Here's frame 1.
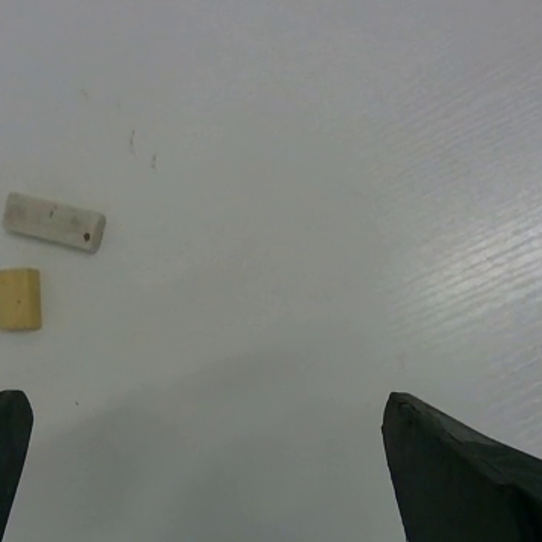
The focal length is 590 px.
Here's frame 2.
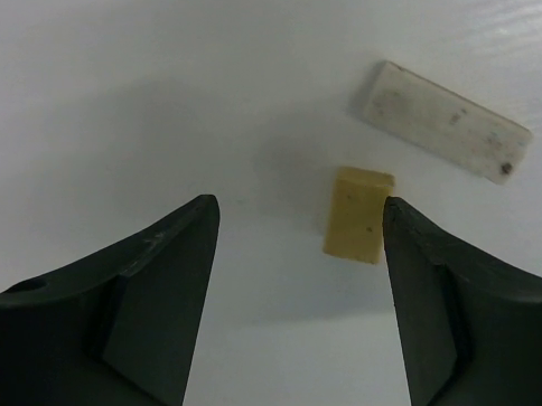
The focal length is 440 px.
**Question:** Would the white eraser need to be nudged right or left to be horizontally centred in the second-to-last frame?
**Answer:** Right.

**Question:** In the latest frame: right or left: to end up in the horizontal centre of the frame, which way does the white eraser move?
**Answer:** Left.

